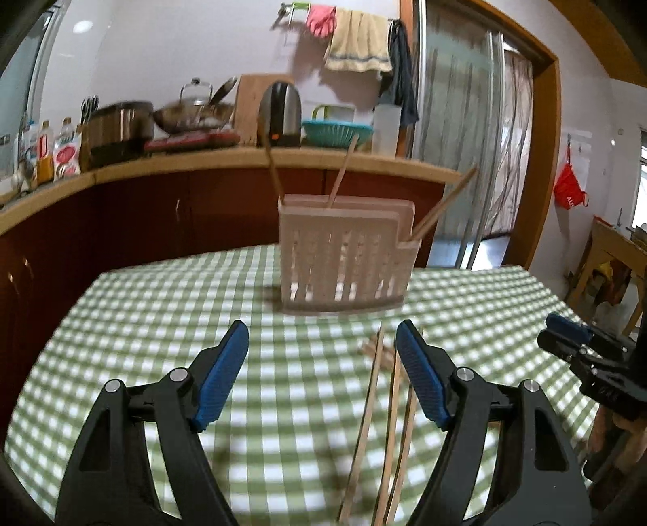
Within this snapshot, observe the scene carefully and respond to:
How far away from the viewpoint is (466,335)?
306mm

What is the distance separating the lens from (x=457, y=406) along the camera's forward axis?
6.1 cm

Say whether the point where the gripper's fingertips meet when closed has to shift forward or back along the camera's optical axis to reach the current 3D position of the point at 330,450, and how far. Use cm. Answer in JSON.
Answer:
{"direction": "forward", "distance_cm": 3.7}

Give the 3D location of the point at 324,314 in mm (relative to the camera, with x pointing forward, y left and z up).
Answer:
(331, -2, -71)

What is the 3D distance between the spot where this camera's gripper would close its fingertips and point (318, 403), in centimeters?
13.2

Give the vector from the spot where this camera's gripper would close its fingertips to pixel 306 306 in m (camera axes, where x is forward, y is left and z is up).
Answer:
(0.192, 0.021, -0.024)

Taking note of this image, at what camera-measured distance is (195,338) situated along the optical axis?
0.268m

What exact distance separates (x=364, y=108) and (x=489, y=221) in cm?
141.8

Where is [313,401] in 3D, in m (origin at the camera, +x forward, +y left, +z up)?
(0.215, 0.010, -0.136)

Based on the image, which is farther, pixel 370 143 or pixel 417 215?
pixel 370 143

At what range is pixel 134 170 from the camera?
0.512 metres

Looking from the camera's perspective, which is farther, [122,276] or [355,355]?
[122,276]

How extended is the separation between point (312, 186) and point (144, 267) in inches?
17.67

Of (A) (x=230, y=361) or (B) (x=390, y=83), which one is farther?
(B) (x=390, y=83)

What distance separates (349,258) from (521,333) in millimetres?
320

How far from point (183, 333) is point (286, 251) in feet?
0.558

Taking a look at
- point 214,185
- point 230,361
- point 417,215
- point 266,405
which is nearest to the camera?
point 230,361

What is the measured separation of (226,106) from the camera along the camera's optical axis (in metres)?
0.692

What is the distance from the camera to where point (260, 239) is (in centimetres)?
67.4

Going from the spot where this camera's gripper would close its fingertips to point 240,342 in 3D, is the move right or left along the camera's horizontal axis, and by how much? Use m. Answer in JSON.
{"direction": "left", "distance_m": 0.039}

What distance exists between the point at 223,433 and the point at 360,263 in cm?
24.0

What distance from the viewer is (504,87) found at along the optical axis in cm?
102.6

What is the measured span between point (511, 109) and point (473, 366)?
6.965ft

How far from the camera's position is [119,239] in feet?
1.967

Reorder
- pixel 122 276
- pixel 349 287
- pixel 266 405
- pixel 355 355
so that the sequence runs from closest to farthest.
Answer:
pixel 266 405 → pixel 355 355 → pixel 349 287 → pixel 122 276

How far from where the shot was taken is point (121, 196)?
1.783ft

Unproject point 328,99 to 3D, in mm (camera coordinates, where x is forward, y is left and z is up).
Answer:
(986, -27, 753)
